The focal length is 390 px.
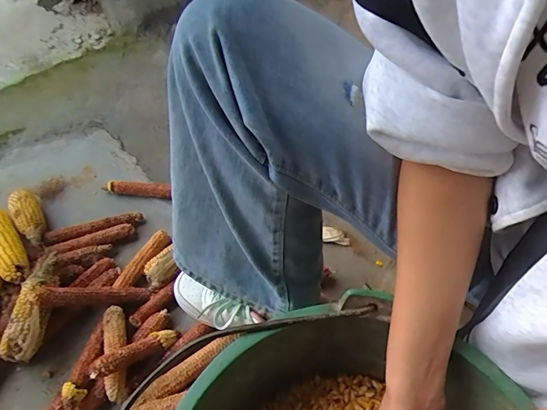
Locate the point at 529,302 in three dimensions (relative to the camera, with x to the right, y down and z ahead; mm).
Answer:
(186, 71, 280)

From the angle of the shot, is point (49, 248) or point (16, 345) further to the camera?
point (49, 248)

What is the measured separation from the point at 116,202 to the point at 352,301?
0.613m

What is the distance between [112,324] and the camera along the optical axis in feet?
1.880

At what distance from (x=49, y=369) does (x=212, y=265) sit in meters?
0.336

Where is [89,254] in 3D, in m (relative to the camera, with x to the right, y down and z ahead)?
(-0.331, 0.088, 0.698)

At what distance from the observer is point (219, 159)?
0.349 metres

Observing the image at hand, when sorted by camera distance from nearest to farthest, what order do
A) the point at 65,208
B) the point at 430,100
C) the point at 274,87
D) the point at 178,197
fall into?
the point at 430,100
the point at 274,87
the point at 178,197
the point at 65,208

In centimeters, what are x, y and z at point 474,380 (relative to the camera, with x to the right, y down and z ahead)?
(17.2, 15.0, 32.9)

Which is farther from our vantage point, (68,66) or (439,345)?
(68,66)

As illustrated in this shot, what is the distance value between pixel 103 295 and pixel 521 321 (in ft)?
1.839

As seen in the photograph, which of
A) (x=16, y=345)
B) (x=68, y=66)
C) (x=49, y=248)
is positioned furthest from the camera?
(x=68, y=66)

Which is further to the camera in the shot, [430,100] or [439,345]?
[439,345]

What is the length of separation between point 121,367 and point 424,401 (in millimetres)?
390

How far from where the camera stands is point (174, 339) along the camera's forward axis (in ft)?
1.913

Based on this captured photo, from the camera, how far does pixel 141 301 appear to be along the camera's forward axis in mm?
627

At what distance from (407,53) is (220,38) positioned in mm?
127

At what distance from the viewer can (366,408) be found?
41.4 cm

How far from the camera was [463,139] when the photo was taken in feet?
0.820

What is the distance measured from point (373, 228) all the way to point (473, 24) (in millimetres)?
223

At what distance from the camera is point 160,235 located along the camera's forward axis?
2.304 ft

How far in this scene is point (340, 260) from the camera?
664mm

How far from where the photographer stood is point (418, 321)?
30.8 centimetres
